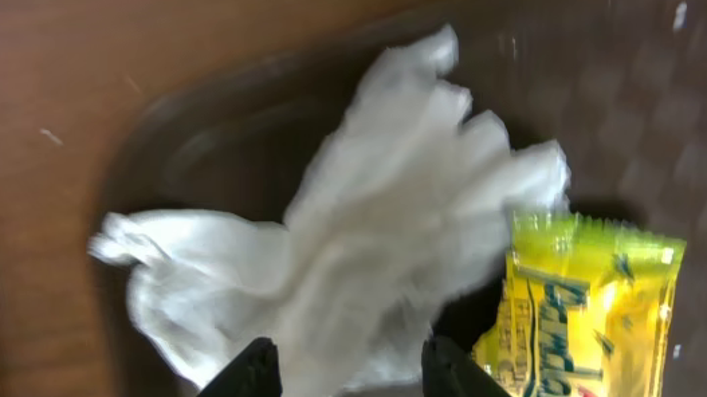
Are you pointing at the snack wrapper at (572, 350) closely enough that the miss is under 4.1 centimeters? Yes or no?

no

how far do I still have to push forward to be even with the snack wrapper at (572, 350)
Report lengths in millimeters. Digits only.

21

